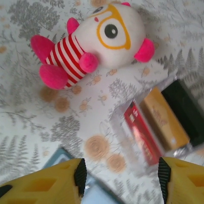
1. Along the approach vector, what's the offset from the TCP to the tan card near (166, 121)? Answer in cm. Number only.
12.6
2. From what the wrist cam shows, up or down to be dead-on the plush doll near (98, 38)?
up
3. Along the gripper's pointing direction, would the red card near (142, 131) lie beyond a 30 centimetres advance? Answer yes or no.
No
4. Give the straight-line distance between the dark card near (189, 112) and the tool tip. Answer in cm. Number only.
14.6
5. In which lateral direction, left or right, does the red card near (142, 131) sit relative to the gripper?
right
